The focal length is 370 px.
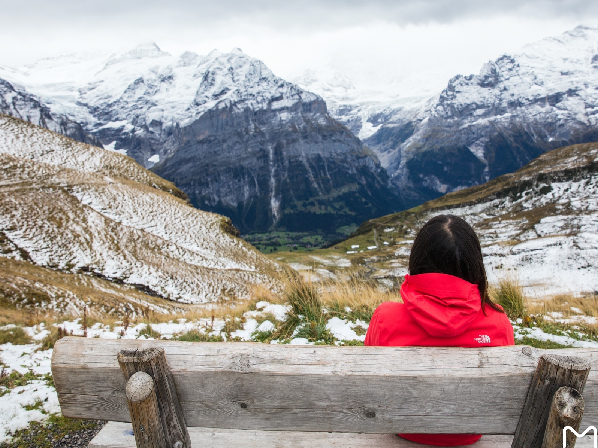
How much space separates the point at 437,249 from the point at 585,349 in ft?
4.27

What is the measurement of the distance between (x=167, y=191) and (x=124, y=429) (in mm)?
44648

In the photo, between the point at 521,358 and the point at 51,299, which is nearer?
the point at 521,358

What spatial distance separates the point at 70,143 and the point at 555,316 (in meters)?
48.9

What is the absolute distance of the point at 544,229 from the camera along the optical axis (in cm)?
6657

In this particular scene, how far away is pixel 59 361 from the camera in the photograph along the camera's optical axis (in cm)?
287

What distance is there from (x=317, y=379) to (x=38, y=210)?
32076mm

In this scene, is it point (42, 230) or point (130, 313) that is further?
point (42, 230)

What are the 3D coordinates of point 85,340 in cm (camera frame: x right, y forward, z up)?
(-160, 293, -88)

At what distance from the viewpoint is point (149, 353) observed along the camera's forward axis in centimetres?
258

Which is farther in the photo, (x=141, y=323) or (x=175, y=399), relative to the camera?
(x=141, y=323)

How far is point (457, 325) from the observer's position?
2727 millimetres

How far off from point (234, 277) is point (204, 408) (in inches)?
1072

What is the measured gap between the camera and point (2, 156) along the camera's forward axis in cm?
3360

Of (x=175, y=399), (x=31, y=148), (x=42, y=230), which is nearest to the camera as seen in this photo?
(x=175, y=399)

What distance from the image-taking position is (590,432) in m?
2.81

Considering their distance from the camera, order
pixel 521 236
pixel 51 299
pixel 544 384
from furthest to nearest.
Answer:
pixel 521 236 → pixel 51 299 → pixel 544 384

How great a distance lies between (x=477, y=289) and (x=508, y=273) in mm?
8189

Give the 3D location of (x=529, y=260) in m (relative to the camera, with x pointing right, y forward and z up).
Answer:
(22.61, 34.47, -3.60)

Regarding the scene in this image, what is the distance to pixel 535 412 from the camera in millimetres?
2362

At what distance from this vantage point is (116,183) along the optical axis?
36621 mm

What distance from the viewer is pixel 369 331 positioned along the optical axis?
3.64 meters

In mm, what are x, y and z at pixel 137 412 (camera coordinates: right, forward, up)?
(-1081, 2607, -1272)
